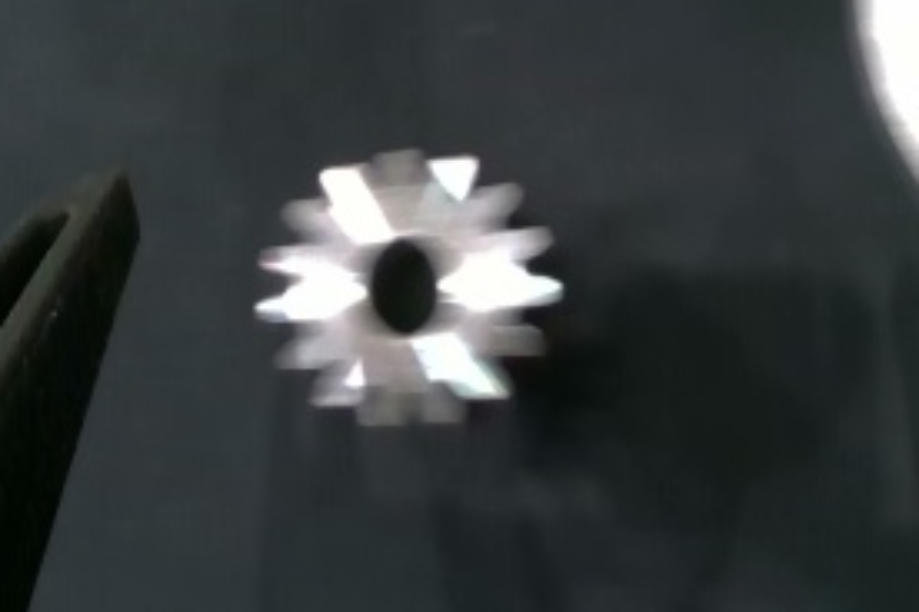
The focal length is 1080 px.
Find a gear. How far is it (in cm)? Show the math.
Location: (411, 281)
Edges: (280, 293), (552, 279)
Size in the image = √((552 - 280)² + (293 - 279)²) = 272 px
Physical size ≈ 4.2 cm
Distance from the camera = focal length × physical size / size in the image = 1080 × 4.2 / 272 = 16.7 cm
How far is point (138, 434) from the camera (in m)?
0.194
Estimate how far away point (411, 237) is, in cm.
16.6
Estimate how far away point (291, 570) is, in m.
0.189
